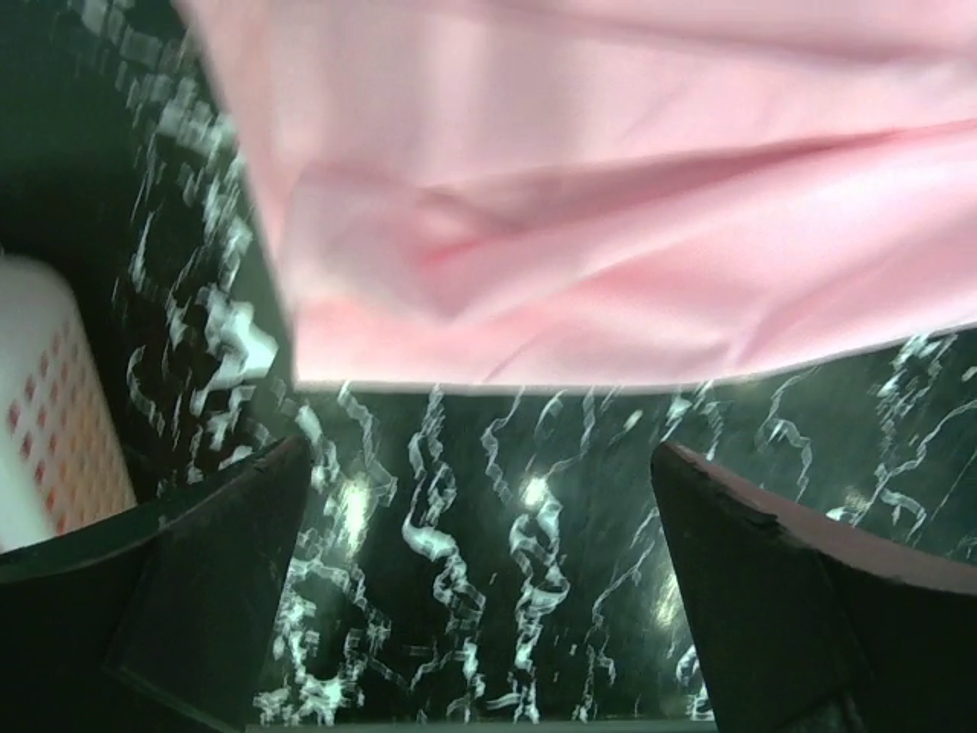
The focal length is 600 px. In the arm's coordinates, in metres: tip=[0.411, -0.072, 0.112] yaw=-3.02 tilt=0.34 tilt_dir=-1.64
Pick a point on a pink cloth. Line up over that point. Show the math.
Pink cloth: at (510, 191)
Going straight down, the gripper lands at: (473, 336)
Gap right in the image ≈ 0.014 m
Gap up in the image ≈ 0.042 m
Image right, in the arm's axes = (cos(yaw), sin(yaw)) = (cos(-3.02), sin(-3.02)) = (-0.993, -0.121)
Image up, in the arm's axes = (-sin(yaw), cos(yaw)) = (0.121, -0.993)
Move = gap right × image right + gap up × image up = 0.014 × (-0.993, -0.121) + 0.042 × (0.121, -0.993) = (-0.009, -0.043) m
Target = tip + move = (0.411, -0.072) + (-0.009, -0.043) = (0.402, -0.115) m
Length of the move = √((-0.009)² + (-0.043)²) = 0.044 m
Lined up before the move (within 0.02 m)? 0.044 ≥ 0.02, so no
